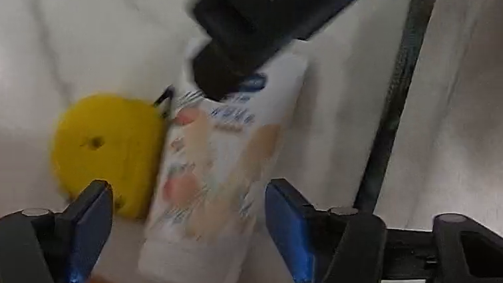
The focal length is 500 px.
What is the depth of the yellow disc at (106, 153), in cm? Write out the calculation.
Actual span ≈ 5.1 cm
Endpoints: (50, 142), (159, 164)
Span in pixels = √((159 − 50)² + (164 − 142)²) = 111 px
Depth = focal length × actual span / span in pixels = 500 × 5.1 / 111 = 23.0 cm
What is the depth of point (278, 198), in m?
0.126
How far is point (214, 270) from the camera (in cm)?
19.4
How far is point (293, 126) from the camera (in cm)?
22.3
